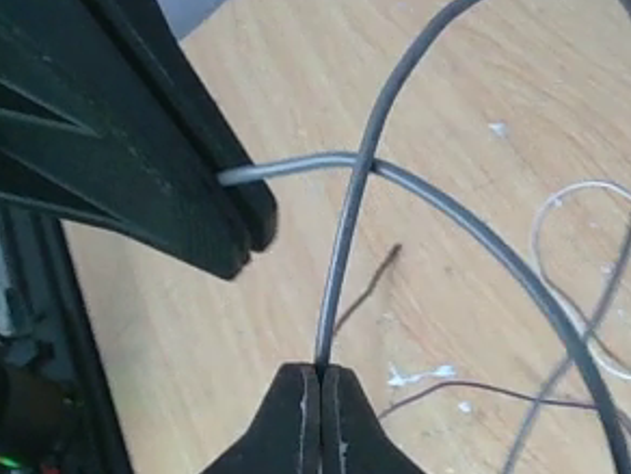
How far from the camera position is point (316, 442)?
105 millimetres

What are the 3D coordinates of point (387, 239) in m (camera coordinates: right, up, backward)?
(0.044, -0.002, -0.516)

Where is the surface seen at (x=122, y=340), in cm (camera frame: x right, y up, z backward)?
(-13.7, -7.4, -60.5)

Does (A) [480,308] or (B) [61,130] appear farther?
(A) [480,308]

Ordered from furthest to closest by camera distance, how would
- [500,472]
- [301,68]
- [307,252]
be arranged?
[301,68]
[307,252]
[500,472]

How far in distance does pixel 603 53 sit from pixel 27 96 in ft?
1.31

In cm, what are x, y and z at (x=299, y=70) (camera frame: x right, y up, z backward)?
(-1.1, 12.1, -62.9)

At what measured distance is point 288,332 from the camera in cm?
52.7

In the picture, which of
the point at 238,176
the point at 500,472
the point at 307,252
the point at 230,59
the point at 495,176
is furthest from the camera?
the point at 230,59

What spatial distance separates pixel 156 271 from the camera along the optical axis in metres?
0.62

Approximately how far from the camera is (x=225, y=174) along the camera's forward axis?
16.9 cm

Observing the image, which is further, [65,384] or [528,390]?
[65,384]

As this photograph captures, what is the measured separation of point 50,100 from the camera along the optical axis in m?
0.17

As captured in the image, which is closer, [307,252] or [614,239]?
[614,239]

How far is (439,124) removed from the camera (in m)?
0.54

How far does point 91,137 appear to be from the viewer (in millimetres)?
166

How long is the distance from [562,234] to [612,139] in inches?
2.39

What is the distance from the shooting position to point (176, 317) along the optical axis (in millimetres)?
586

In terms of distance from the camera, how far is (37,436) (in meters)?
0.55

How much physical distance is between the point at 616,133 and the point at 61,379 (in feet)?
1.34

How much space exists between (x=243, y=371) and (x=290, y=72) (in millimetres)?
230

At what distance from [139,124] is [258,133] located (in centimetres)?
46.7

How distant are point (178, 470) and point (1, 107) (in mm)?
397
